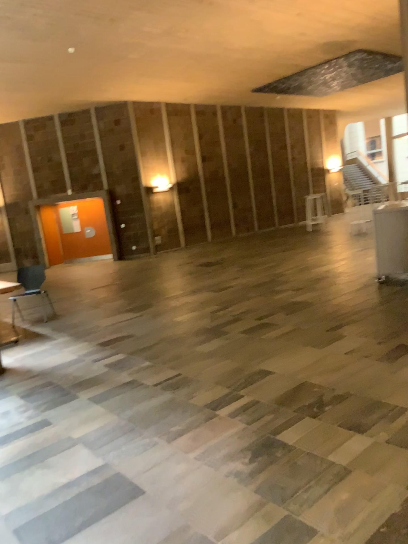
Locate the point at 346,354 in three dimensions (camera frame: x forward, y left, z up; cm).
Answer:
(381, -120, -71)

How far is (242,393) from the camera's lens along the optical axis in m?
3.33

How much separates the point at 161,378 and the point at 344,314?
2.21 m

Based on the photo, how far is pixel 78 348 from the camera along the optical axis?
4.88 m

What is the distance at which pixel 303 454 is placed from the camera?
2.46 metres

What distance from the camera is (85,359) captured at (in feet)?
14.8

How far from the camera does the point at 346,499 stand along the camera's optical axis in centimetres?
208

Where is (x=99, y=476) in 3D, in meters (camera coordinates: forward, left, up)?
(2.52, 0.59, -1.15)

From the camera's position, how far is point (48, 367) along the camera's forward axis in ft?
14.4

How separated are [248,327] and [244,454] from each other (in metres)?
2.40

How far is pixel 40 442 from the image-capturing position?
3.02 m

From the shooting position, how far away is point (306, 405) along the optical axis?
9.88 feet

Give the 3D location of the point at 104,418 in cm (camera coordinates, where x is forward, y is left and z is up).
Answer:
(322, 72, -106)

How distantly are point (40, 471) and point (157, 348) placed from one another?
6.77ft

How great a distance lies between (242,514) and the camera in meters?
2.06

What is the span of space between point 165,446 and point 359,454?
111cm

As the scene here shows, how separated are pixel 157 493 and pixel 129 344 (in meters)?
2.64
